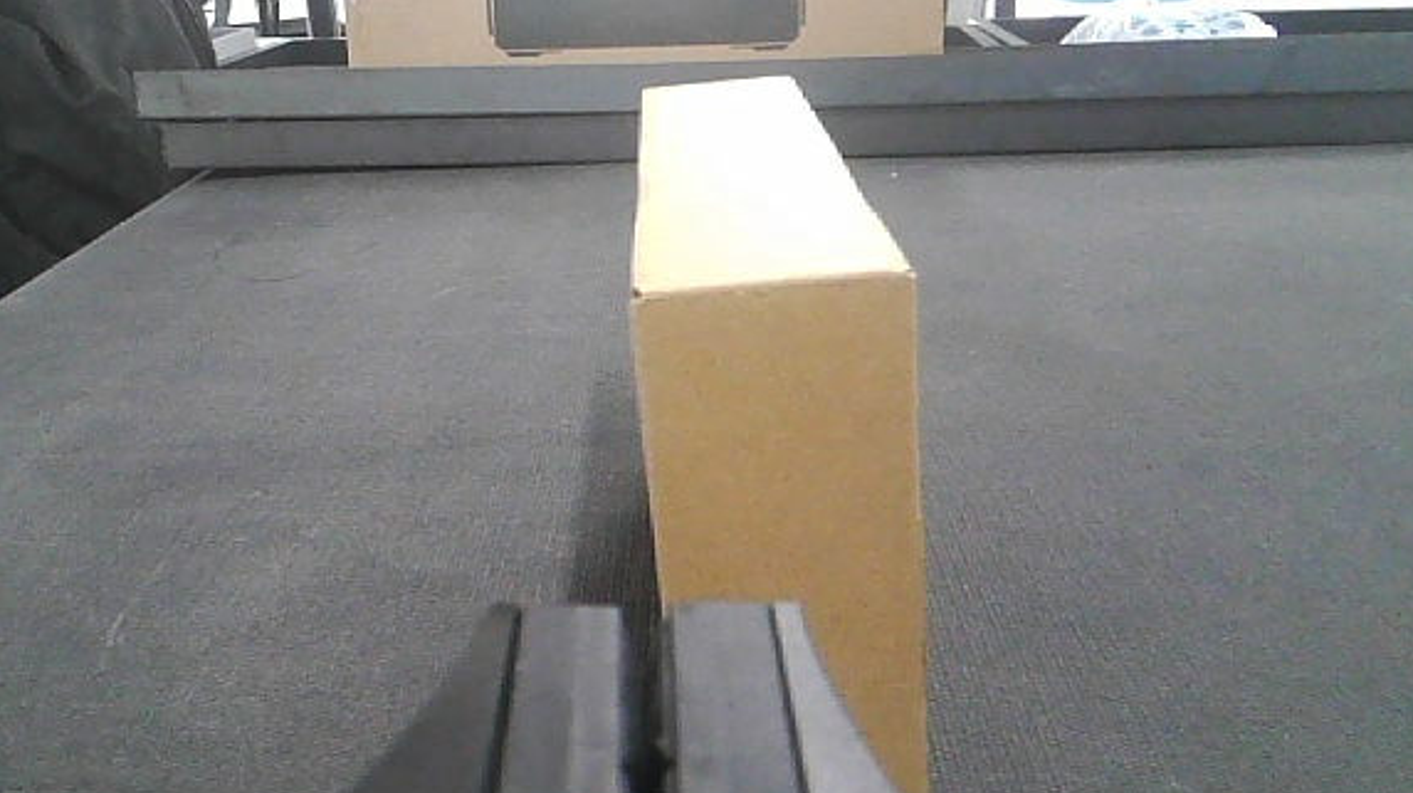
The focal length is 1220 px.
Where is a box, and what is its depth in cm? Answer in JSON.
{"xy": [774, 285], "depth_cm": 22.3}
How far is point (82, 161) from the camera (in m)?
1.059
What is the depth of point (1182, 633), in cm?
37.3
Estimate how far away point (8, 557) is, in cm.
44.1
